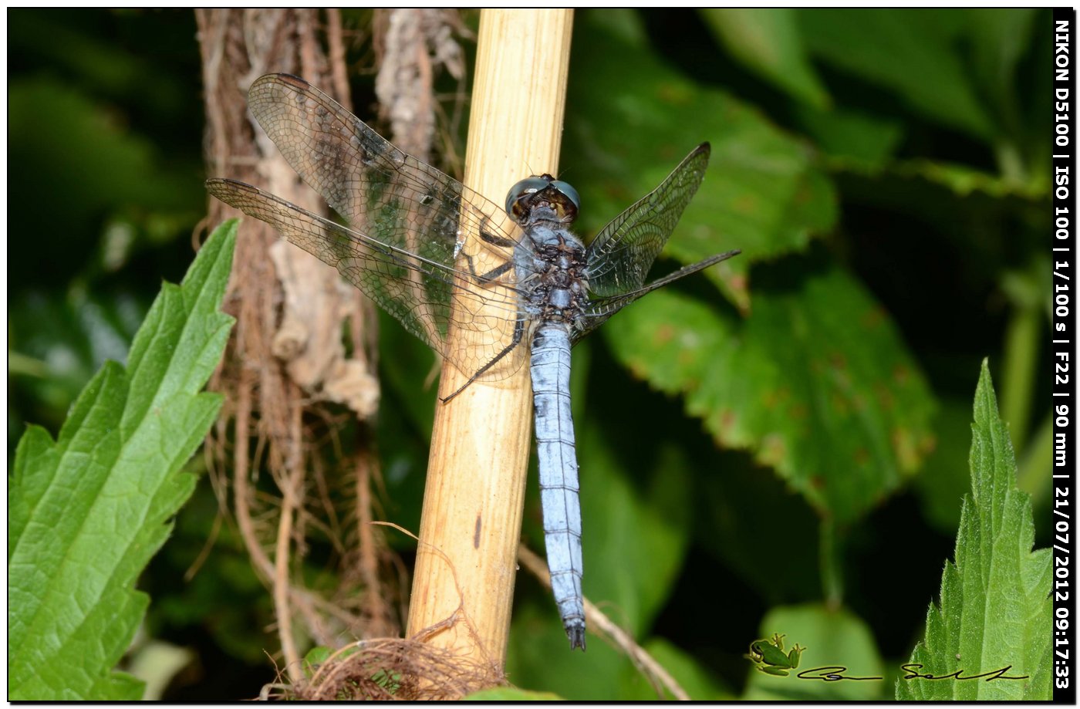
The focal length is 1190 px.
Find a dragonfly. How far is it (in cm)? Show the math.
Position in the image: (470, 277)
Edge pixels: (262, 78), (582, 566)
Apparent size = sqrt((582 - 262)^2 + (566 - 78)^2) = 584 px
Physical size ≈ 6.1 cm
Distance = focal length * physical size / apparent size = 1190 * 6.1 / 584 = 12.4 cm
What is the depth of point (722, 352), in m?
0.160
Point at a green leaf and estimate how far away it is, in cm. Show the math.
Position in the image: (111, 492)
Edge pixels: (30, 696), (231, 223)
Apparent size = sqrt((231 - 30)^2 + (696 - 223)^2) = 514 px
Physical size ≈ 4.7 cm
Distance = focal length * physical size / apparent size = 1190 * 4.7 / 514 = 10.9 cm
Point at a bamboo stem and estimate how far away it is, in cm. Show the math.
Position in the image: (489, 410)
Edge pixels: (457, 647), (527, 10)
Apparent size = sqrt((527 - 457)^2 + (647 - 10)^2) = 641 px
Physical size ≈ 5.3 cm
Distance = focal length * physical size / apparent size = 1190 * 5.3 / 641 = 9.8 cm
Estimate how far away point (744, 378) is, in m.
0.159
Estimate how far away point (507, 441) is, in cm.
9.9
